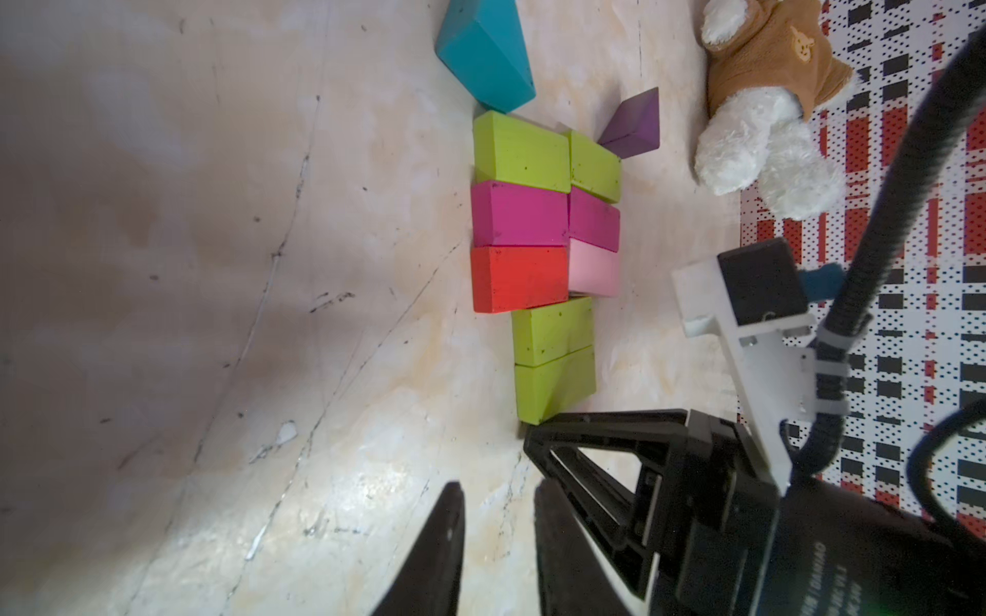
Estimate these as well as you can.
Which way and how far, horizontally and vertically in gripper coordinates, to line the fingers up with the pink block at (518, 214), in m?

The in-plane displacement from the gripper axis to the pink block at (518, 214) amounts to 0.010 m right and 0.048 m up.

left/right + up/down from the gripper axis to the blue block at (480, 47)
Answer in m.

The sideways and vertical offset from the gripper's axis to the blue block at (480, 47) is 0.007 m left and 0.112 m up.

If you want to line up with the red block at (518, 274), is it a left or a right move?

For alignment with the red block at (518, 274), the direction of travel is right.

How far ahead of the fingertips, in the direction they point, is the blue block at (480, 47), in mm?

The along-axis distance from the fingertips to the blue block at (480, 47) works out to 111 mm.

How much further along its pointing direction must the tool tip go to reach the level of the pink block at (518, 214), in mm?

Only counting the approach direction, the pink block at (518, 214) is forward of the fingertip plane by 110 mm.

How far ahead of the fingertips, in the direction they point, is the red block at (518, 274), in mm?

Looking down the gripper's axis, the fingertips are behind the red block at (518, 274) by 98 mm.

